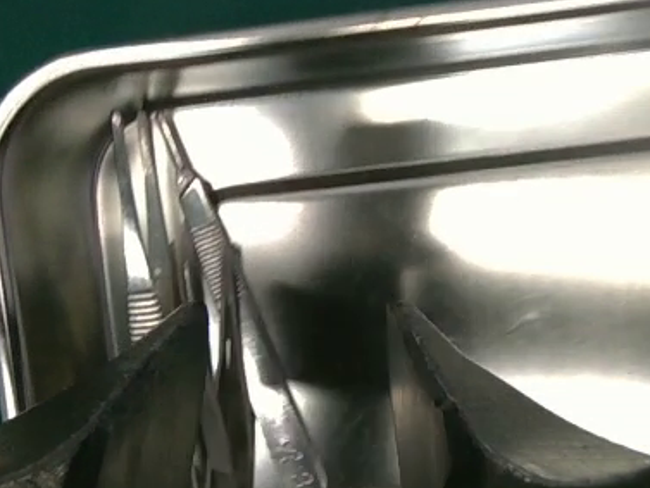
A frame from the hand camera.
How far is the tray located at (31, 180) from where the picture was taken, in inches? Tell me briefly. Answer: The z-distance from the camera to the tray located at (31, 180) is 6.9 in.
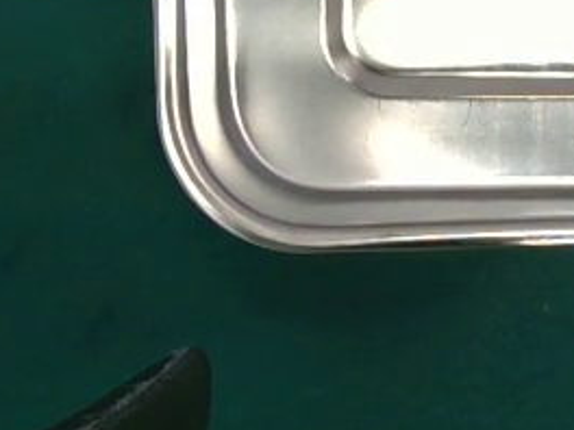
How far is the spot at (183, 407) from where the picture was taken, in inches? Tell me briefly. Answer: The z-distance from the camera to the spot at (183, 407) is 5.4 in.
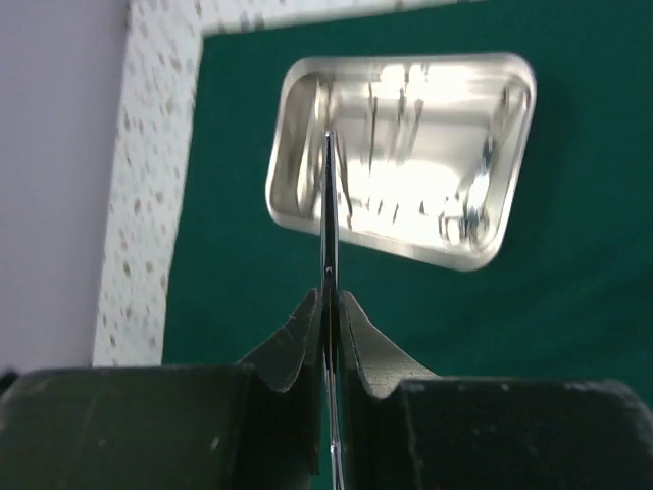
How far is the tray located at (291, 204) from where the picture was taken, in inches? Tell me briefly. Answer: The z-distance from the camera to the tray located at (291, 204) is 17.5 in.
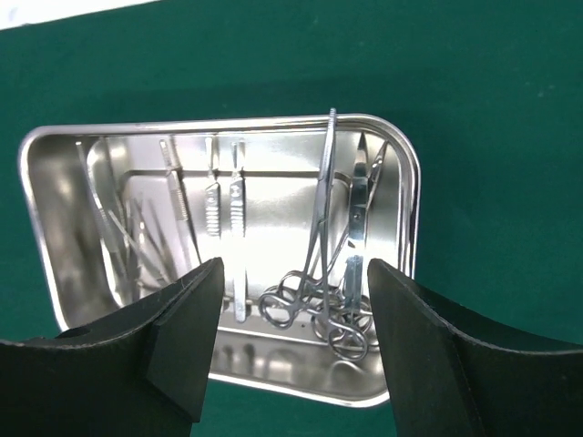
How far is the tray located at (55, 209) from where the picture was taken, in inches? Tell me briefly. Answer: The z-distance from the camera to the tray located at (55, 209) is 9.6 in.
